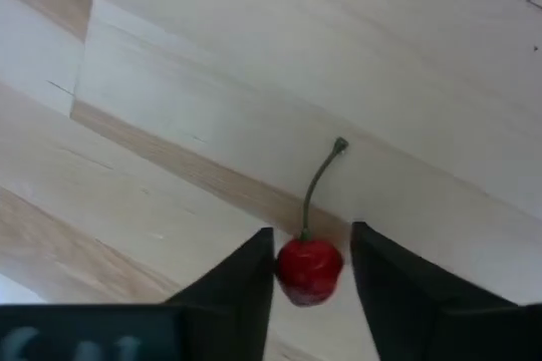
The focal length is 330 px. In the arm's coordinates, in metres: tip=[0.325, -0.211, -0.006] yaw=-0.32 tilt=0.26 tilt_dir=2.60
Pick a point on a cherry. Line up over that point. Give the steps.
Cherry: at (308, 271)
Where the gripper would land: (310, 240)
Gap right in the image ≈ 0.003 m
Gap up in the image ≈ -0.001 m
Image right, in the arm's axes = (cos(yaw), sin(yaw)) = (cos(-0.32), sin(-0.32)) = (0.949, -0.315)
Image up, in the arm's axes = (-sin(yaw), cos(yaw)) = (0.315, 0.949)
Move = gap right · image right + gap up · image up = 0.003 · (0.949, -0.315) + (-0.001) · (0.315, 0.949) = (0.003, -0.002) m
Goal = tip + move = (0.325, -0.211) + (0.003, -0.002) = (0.328, -0.213) m
Length of the move = √(0.003² + (-0.002)²) = 0.004 m
Lined up to begin with (within 0.02 m)? 0.004 < 0.02, so yes
